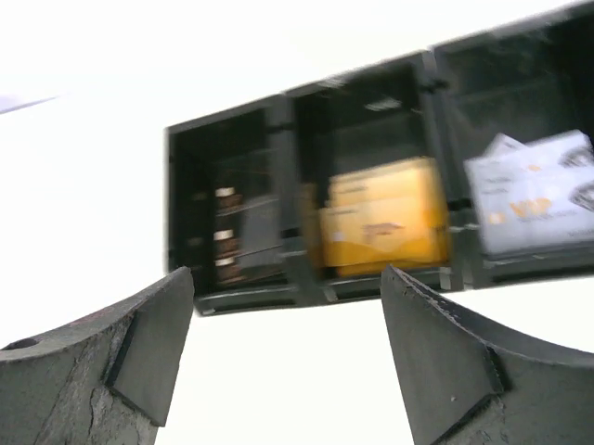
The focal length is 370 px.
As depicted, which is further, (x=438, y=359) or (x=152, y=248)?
(x=152, y=248)

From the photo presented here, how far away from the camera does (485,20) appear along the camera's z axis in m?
0.346

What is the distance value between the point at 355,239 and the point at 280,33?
10.77 inches

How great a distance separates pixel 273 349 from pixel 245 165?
19.0cm

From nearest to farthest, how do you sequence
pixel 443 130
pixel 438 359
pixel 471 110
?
pixel 438 359, pixel 443 130, pixel 471 110

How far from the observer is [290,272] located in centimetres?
28.8

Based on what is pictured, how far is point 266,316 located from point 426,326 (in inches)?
10.69

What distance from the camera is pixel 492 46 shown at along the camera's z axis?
25.8 cm

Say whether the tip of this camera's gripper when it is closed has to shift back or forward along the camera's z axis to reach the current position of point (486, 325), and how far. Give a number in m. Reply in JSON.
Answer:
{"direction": "back", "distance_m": 0.061}

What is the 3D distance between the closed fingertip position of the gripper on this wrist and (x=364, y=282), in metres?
0.154

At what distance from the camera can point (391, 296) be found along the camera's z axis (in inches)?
5.34

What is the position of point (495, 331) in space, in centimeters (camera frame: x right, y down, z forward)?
(4.7, 2.5, 8.5)

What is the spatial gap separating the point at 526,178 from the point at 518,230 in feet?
0.140

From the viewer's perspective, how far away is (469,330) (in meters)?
0.085

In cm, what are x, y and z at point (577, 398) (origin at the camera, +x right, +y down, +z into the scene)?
(3.9, 2.4, 5.0)

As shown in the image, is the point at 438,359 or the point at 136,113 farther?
the point at 136,113

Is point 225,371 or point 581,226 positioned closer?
point 581,226

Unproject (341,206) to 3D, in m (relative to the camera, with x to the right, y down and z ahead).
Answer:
(0.041, -0.018, 0.337)

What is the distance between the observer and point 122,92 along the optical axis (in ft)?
1.617

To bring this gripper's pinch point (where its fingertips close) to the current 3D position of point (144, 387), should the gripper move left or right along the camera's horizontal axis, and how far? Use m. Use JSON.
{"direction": "left", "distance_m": 0.038}

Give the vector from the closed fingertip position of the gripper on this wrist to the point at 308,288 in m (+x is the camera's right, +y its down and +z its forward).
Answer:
(0.013, 0.032, 0.150)

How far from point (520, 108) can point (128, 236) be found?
1.405 ft

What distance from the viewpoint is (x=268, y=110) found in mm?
310

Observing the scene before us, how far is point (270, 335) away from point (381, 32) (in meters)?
0.335

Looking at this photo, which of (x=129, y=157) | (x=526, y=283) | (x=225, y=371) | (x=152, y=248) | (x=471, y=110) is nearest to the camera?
(x=526, y=283)

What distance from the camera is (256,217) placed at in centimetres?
37.3

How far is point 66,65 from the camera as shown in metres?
0.492
